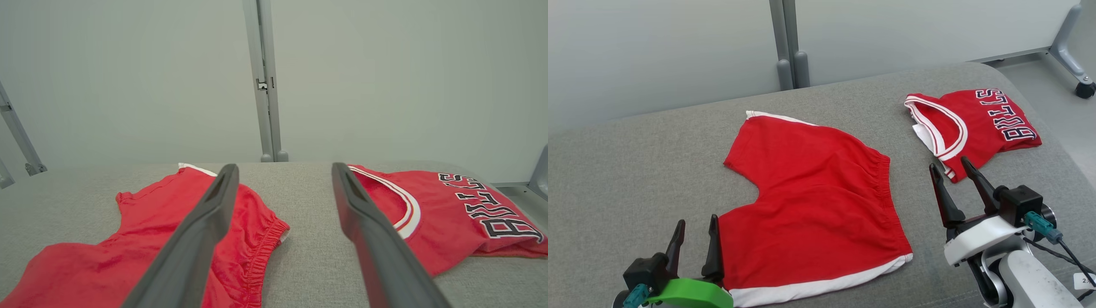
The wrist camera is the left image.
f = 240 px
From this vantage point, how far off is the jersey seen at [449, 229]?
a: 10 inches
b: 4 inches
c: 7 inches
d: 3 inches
a
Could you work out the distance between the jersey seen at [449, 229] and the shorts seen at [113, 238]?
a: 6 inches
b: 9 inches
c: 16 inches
c
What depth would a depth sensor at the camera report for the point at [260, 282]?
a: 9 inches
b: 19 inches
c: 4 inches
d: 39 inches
a
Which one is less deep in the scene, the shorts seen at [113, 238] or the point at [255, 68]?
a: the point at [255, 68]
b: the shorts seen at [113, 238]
b
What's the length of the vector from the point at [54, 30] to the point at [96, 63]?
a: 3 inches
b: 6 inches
b
